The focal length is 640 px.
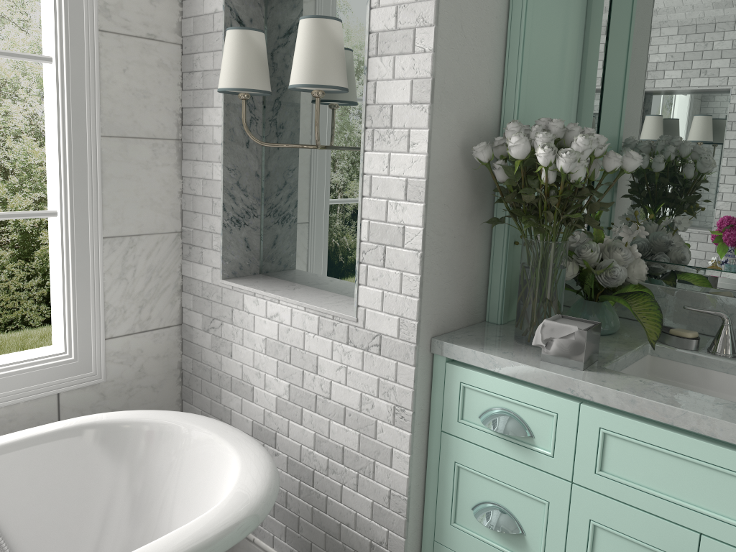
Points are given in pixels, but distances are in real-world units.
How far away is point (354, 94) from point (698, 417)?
138 centimetres

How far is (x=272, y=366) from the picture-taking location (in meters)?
2.25

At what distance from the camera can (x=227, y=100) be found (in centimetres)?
232

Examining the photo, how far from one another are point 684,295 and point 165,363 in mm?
1952

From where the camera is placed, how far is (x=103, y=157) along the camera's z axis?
2.29 meters

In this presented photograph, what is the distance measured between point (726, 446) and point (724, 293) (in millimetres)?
748

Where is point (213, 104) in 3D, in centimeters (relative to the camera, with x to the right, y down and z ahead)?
(-57, -53, 235)

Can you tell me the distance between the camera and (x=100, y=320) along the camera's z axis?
2362mm

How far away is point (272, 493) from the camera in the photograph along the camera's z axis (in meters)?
1.75

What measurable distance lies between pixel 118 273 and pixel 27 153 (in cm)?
535

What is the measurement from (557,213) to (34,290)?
22.5 ft

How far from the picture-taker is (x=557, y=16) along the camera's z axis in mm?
2039

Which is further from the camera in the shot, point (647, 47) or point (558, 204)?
point (647, 47)

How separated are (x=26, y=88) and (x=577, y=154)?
6.77 meters

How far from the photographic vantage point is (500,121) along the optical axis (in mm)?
1980

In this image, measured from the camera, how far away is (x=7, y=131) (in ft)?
21.9

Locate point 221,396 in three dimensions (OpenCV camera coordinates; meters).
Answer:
(-0.57, 0.58, 2.49)

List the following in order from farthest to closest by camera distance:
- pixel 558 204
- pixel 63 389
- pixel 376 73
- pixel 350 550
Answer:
pixel 63 389
pixel 350 550
pixel 376 73
pixel 558 204

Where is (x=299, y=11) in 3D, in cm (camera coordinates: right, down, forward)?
(-24, -85, 227)

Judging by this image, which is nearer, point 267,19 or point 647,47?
point 647,47

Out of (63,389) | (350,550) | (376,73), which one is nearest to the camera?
(376,73)

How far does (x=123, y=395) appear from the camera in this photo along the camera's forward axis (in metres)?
2.48

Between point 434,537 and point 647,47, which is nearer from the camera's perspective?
point 434,537
